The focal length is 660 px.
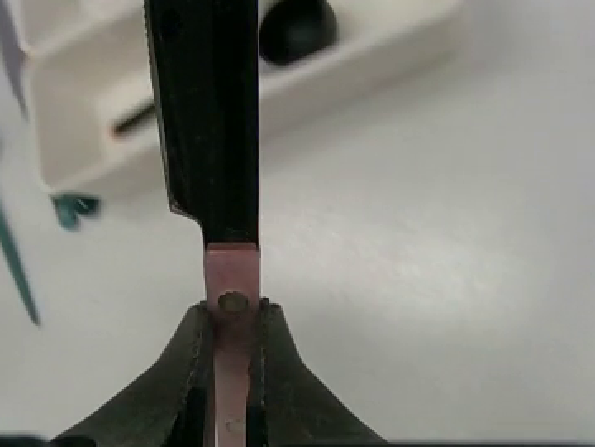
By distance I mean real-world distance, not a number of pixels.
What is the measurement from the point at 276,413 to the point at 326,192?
294mm

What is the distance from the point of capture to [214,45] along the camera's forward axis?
0.10 m

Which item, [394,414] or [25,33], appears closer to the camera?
[394,414]

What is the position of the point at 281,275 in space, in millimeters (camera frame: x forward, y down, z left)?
(378, 30, 9)

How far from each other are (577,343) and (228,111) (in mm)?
258

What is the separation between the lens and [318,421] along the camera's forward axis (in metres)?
0.08

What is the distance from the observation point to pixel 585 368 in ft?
1.01

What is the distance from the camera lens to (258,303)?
0.444 feet

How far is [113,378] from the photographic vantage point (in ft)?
1.36

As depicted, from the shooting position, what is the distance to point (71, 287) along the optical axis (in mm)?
440

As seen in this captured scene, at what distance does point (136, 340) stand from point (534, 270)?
24.1 centimetres

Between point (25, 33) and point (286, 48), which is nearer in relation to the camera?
point (286, 48)

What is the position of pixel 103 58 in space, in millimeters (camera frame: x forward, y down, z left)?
(424, -108, 128)

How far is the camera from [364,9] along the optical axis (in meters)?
0.38

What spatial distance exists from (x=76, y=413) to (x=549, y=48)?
0.36m

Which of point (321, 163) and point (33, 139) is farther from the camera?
point (33, 139)

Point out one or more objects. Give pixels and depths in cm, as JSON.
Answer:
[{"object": "pink-handled knife", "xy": [233, 269], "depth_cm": 13.0}]

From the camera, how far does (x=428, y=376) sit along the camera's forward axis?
13.21 inches
